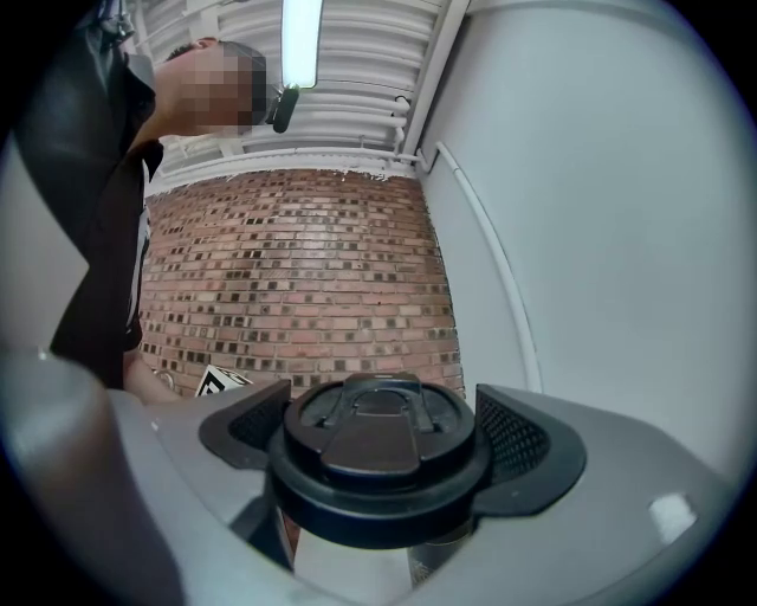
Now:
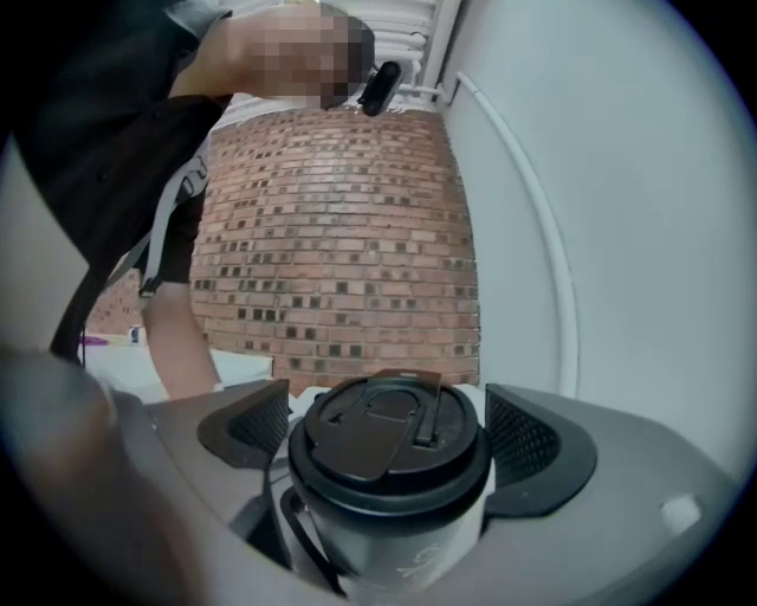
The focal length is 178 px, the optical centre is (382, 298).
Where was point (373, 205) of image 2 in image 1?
[363, 282]
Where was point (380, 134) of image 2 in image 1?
[366, 205]
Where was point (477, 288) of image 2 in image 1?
[459, 352]
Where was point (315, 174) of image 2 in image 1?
[307, 249]
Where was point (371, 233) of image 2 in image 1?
[364, 311]
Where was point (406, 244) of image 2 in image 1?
[395, 319]
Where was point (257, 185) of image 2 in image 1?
[249, 255]
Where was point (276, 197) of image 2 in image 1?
[270, 270]
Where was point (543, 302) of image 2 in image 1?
[515, 372]
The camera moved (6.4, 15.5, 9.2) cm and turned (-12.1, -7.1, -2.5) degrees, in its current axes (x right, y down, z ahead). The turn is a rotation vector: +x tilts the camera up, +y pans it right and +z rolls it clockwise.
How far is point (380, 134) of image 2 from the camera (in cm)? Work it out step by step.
Match in image 1: (366, 205)
Lens distortion: too large to triangulate
Estimated depth: about 82.2 cm
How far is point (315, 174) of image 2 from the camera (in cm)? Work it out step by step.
Match in image 1: (307, 249)
Lens distortion: too large to triangulate
Estimated depth: about 74.6 cm
